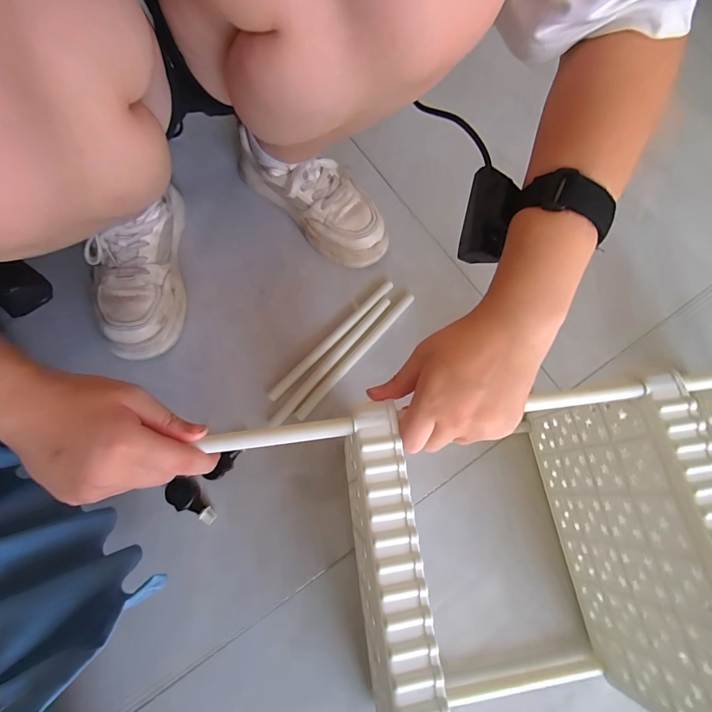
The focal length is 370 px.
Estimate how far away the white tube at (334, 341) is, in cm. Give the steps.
Endpoints: (269, 398), (391, 282)
Physical size ≈ 22.5 cm
Size in pixels = √((391 − 269)² + (398 − 282)²) = 168 px
Distance = focal length × physical size ÷ size in pixels = 370 × 22.5 ÷ 168 = 49.6 cm
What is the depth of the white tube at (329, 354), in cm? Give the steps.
Endpoints: (268, 421), (389, 300)
Physical size ≈ 22.6 cm
Size in pixels = √((389 − 268)² + (421 − 300)²) = 171 px
Distance = focal length × physical size ÷ size in pixels = 370 × 22.6 ÷ 171 = 48.9 cm
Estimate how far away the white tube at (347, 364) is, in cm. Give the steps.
Endpoints: (411, 294), (296, 418)
Physical size ≈ 22.6 cm
Size in pixels = √((411 − 296)² + (418 − 294)²) = 169 px
Distance = focal length × physical size ÷ size in pixels = 370 × 22.6 ÷ 169 = 49.5 cm
